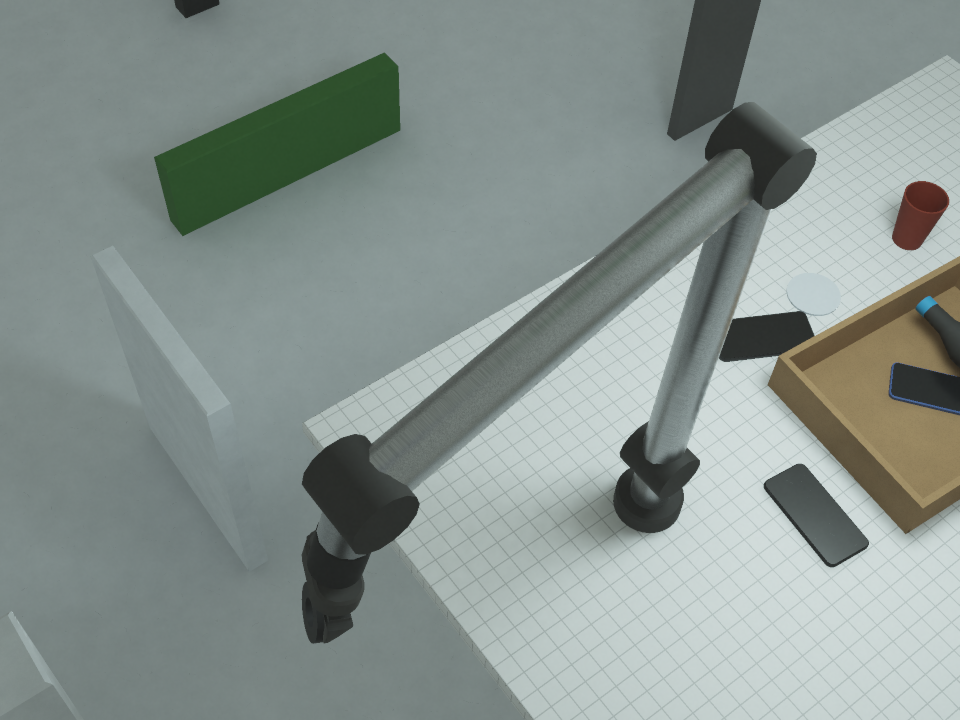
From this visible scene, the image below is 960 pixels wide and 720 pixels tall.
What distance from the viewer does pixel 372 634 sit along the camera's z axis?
260.3 centimetres

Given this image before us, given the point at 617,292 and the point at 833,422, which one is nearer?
the point at 617,292

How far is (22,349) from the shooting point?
9.865ft

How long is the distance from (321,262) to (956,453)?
5.969 feet

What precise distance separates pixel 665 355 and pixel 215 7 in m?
2.425

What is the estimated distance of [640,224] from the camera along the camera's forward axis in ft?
3.825

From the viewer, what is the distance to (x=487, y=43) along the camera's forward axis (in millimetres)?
3721

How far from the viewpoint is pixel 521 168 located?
341.8cm

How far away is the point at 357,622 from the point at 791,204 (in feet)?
4.116

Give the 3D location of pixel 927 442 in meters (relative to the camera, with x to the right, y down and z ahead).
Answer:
(0.663, 0.122, 1.823)

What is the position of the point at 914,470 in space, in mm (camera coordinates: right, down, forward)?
(634, 161, 1794)

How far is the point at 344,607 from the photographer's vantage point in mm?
1184

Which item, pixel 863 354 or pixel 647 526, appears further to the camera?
pixel 863 354

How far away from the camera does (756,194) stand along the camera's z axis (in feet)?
3.897

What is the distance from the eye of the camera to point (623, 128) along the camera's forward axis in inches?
138.73

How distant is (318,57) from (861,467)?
240.5cm

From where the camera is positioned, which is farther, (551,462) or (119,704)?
(119,704)

